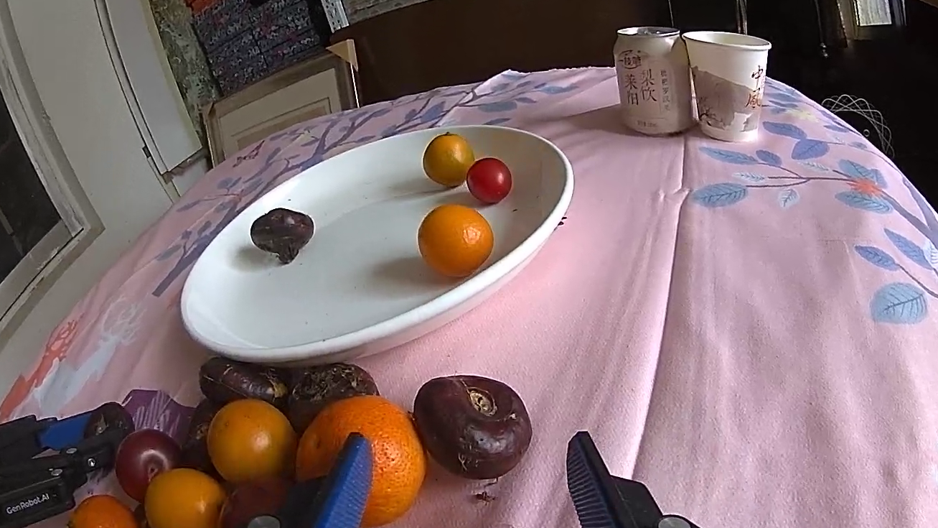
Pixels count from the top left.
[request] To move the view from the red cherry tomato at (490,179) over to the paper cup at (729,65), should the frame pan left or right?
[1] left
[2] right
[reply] [2] right
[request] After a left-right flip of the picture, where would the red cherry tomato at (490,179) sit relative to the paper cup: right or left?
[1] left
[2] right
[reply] [2] right
